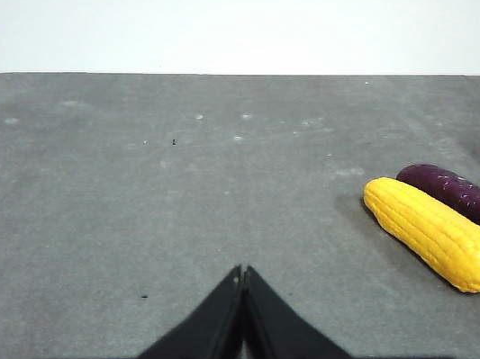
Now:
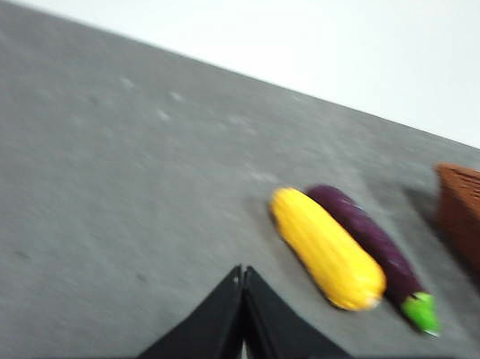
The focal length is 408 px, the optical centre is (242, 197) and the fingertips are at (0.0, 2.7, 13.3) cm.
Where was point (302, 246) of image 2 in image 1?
[408, 235]
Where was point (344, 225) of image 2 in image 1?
[448, 202]
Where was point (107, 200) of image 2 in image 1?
[201, 229]
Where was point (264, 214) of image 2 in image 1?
[360, 210]
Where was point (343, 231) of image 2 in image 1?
[448, 209]
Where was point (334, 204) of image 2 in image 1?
[432, 182]
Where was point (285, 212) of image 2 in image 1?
[378, 203]
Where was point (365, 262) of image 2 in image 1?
out of view
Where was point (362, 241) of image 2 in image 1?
[474, 215]
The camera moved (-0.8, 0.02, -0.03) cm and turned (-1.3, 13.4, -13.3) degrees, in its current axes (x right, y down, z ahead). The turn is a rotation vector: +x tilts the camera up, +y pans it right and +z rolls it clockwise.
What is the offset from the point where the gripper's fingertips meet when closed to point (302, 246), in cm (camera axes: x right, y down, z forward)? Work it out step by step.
Same point in image 1: (408, 235)
Lens distortion: small
With the camera's turn undone = (408, 235) rotated by (1.3, -13.4, 13.3) degrees = (294, 248)
Parallax in x = 294 − 302 = -8 px, too small to triangulate
Depth by eye ≈ 33.9 cm
Right of the camera = (x − centre x) × depth / focal length = (302 − 242) × 33.9 / 408 = 5.0 cm
Down from the camera = (y − centre y) × depth / focal length = (246 − 197) × 33.9 / 408 = 4.1 cm
Offset = (right, down, depth) − fingertips = (5.0, 4.1, 33.9) − (0.0, 2.7, 13.3) = (5.0, 1.4, 20.6) cm
Would closing now pinch that exact spot? no
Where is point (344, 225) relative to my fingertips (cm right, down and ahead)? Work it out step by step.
Same point in image 1: (448, 202)
Lens distortion: small
With the camera's turn undone = (448, 202) rotated by (1.3, -13.4, 13.3) degrees = (335, 226)
Parallax in x = 335 − 344 = -9 px, too small to triangulate
Depth by eye ≈ 37.0 cm
Right of the camera = (x − centre x) × depth / focal length = (344 − 242) × 37.0 / 408 = 9.2 cm
Down from the camera = (y − centre y) × depth / focal length = (225 − 197) × 37.0 / 408 = 2.5 cm
Offset = (right, down, depth) − fingertips = (9.2, 2.5, 37.0) − (0.0, 2.7, 13.3) = (9.2, -0.2, 23.7) cm
Would closing now pinch that exact spot? no
